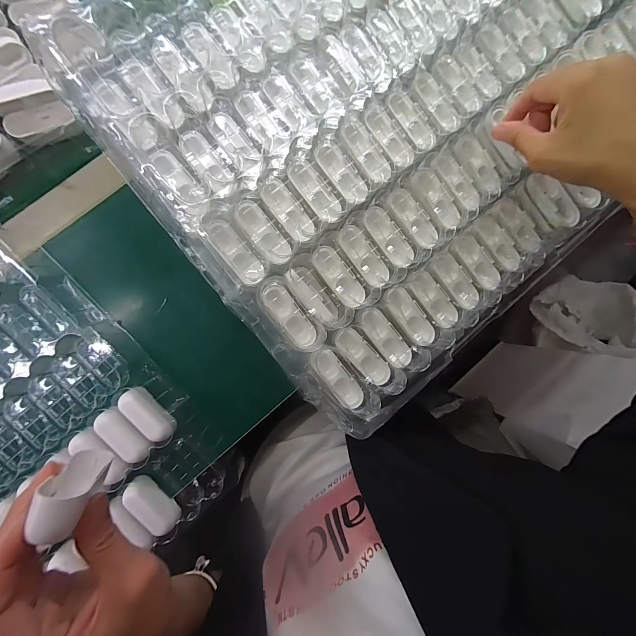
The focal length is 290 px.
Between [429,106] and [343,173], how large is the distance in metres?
0.117

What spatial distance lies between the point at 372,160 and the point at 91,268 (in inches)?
12.48

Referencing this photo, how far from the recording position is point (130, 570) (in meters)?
0.170

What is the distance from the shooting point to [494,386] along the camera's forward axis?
907mm

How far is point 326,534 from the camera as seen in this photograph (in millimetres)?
249

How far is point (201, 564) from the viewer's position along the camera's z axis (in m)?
0.296

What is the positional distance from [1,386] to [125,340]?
0.120 metres

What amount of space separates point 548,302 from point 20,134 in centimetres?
121.8

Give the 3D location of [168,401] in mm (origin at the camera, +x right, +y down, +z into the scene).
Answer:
(-162, 91, 317)

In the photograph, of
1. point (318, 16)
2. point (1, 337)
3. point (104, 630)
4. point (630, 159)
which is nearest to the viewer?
point (104, 630)

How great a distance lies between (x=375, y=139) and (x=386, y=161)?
2.3 cm

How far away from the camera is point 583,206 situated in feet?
0.962

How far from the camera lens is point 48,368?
11.92 inches

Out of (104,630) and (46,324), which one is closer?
(104,630)

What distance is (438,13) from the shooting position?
29.6cm

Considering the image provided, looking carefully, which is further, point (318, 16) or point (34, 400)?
point (34, 400)

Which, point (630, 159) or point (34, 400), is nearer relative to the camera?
point (630, 159)

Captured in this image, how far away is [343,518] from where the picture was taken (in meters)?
0.247

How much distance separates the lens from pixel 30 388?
30.2 centimetres

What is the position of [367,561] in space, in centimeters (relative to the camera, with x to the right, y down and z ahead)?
(3.5, 17.4, 20.9)

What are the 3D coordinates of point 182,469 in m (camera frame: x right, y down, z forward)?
(-0.151, 0.169, 0.325)

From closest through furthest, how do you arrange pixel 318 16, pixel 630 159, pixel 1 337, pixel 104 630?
pixel 104 630, pixel 630 159, pixel 318 16, pixel 1 337

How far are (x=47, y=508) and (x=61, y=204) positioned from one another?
30.9 centimetres
